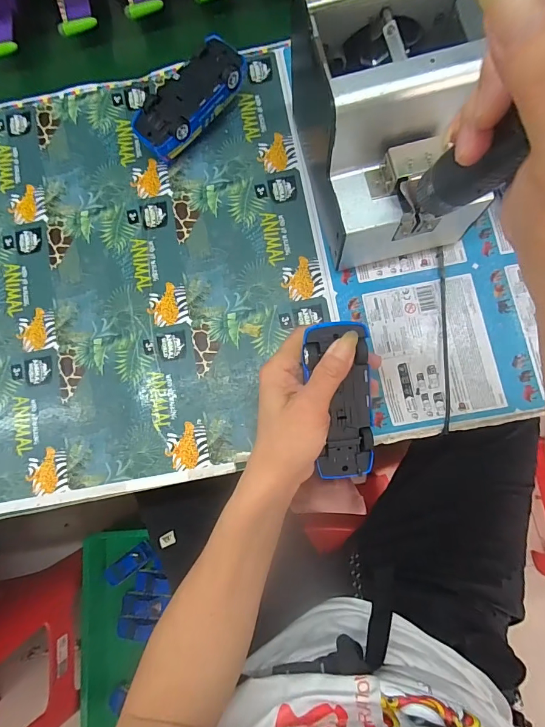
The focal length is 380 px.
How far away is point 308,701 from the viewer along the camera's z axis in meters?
0.33

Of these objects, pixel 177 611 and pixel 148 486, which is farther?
pixel 148 486

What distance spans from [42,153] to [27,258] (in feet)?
0.41

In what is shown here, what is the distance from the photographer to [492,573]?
0.46 m

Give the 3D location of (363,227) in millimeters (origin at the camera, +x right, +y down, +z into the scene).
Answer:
(73, -110, 302)

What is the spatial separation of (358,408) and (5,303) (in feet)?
1.24

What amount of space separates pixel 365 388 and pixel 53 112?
0.46m

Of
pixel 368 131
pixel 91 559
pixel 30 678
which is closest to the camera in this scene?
pixel 368 131

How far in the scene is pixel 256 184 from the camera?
1.320ft

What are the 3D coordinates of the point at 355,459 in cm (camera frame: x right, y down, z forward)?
(7.0, 8.0, 31.4)

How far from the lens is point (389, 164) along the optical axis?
0.950 feet

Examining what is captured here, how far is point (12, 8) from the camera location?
429 millimetres

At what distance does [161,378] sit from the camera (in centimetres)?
37.6

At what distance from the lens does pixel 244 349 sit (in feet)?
1.23

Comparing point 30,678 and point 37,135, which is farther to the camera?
point 30,678

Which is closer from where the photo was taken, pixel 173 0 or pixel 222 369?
pixel 222 369

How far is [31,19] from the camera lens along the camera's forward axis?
46.3 centimetres

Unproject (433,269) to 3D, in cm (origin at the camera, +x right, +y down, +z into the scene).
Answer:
(16.1, -9.4, 37.6)

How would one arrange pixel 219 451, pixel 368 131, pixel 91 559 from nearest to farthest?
pixel 368 131 → pixel 219 451 → pixel 91 559

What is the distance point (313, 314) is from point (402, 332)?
0.09m

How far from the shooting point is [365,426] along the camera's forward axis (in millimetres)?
310

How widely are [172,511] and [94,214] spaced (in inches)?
14.91

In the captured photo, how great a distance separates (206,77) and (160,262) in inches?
7.43
